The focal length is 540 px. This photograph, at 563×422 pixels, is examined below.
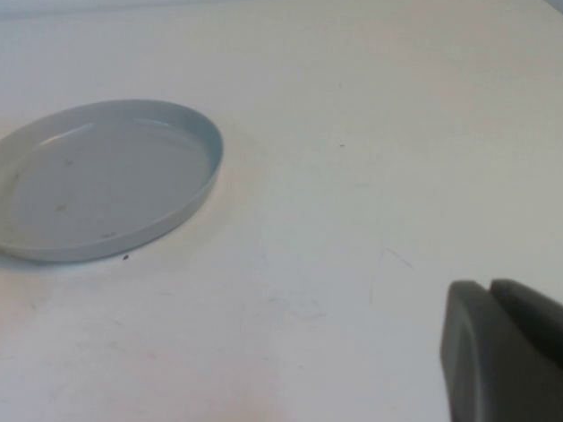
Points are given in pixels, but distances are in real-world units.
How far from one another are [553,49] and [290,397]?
49.2 centimetres

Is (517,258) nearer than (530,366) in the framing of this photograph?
No

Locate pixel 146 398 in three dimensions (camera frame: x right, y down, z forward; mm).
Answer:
(-67, 92, 266)

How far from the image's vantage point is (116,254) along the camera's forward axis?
1.137 ft

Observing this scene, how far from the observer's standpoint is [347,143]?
17.35 inches

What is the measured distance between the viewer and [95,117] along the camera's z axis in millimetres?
476

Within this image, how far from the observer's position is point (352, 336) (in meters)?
0.292

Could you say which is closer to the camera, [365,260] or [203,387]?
[203,387]

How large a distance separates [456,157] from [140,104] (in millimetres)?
272

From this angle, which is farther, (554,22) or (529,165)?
(554,22)

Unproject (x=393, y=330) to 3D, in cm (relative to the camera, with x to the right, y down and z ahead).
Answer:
(6.1, 6.5, 29.5)

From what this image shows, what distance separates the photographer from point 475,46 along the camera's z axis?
0.583m

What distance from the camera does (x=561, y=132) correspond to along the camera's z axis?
0.447 metres

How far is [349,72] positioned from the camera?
1.776ft

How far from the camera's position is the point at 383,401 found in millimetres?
262

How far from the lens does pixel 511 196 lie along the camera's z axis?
38.3 cm

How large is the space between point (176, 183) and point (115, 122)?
0.113 meters

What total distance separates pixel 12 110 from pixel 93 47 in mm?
144

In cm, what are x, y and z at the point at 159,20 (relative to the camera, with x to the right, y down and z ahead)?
(-14.9, -23.3, 66.3)

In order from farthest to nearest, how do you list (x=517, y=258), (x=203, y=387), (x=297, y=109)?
(x=297, y=109)
(x=517, y=258)
(x=203, y=387)

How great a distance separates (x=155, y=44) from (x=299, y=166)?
28.7 cm

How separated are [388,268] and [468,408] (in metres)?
0.264

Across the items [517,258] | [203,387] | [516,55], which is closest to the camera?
[203,387]
